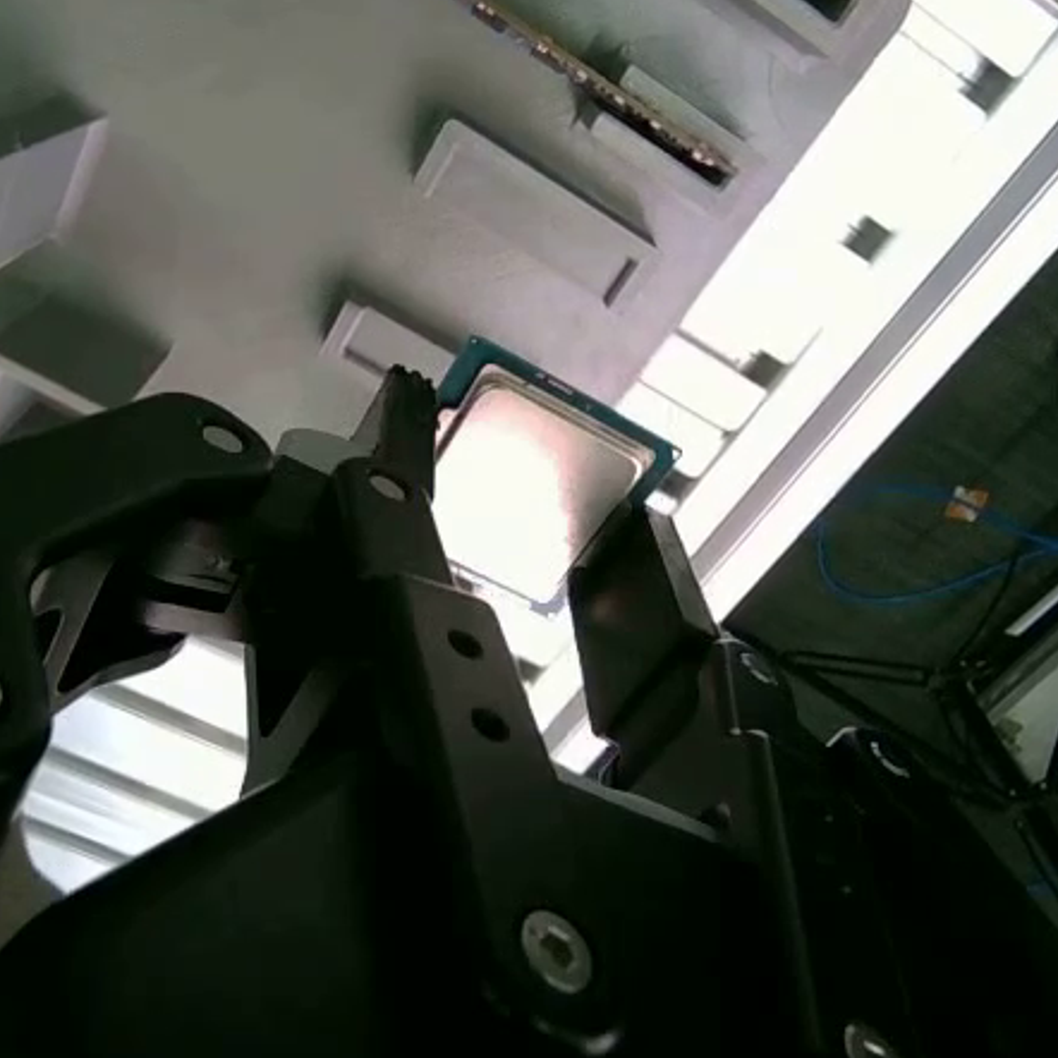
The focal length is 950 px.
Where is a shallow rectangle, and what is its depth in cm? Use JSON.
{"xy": [470, 173], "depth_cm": 21.2}
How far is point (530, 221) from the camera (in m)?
0.220
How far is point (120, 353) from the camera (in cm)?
23.9
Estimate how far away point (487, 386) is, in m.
0.142
